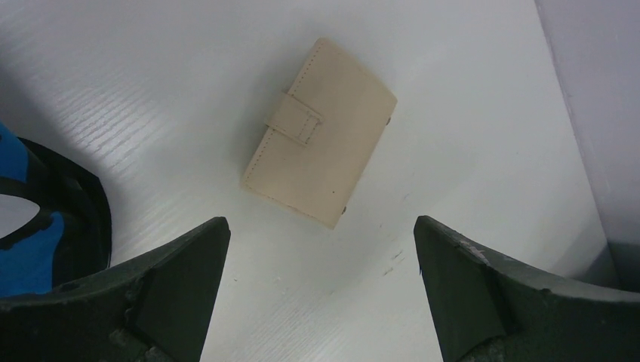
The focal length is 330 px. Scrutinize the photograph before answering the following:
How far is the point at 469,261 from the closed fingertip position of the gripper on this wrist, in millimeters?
71

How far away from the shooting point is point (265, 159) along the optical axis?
0.20 meters

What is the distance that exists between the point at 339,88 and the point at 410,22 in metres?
0.09

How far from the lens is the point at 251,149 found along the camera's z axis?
21.3 cm

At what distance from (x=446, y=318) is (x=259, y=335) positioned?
0.558 feet

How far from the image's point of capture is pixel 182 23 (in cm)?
18.5

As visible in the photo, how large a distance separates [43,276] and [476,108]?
12.27 inches

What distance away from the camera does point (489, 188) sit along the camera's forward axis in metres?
0.31

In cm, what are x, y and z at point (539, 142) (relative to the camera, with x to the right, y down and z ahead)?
(21.4, -3.9, 32.2)

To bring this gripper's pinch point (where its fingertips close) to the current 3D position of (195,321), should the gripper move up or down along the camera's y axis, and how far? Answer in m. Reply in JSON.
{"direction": "down", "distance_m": 0.029}

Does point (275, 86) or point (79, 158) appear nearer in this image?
point (79, 158)

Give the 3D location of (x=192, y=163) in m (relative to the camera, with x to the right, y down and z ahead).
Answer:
(-0.082, -0.012, 0.200)

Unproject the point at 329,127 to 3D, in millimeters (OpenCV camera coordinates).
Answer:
(3, -35, 210)

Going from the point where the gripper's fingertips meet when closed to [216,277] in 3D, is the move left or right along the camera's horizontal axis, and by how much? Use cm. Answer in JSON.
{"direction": "left", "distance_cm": 4.2}

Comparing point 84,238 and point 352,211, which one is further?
point 352,211

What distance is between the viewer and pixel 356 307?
0.27m

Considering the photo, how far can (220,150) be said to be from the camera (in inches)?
8.10

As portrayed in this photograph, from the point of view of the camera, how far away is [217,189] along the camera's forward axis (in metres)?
0.21

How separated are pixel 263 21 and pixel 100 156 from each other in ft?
0.41

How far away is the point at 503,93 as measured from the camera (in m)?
0.29

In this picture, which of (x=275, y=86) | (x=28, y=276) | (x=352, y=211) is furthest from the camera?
(x=352, y=211)

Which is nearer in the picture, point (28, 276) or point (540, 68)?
point (28, 276)

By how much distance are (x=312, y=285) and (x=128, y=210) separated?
0.14 metres

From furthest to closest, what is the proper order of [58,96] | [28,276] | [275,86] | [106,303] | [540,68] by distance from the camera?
[540,68] → [275,86] → [58,96] → [28,276] → [106,303]

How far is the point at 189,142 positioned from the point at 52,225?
0.268ft

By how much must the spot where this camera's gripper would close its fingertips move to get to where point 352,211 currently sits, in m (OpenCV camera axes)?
(0.023, 0.004, 0.103)

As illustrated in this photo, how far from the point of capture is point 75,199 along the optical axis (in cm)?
15.0
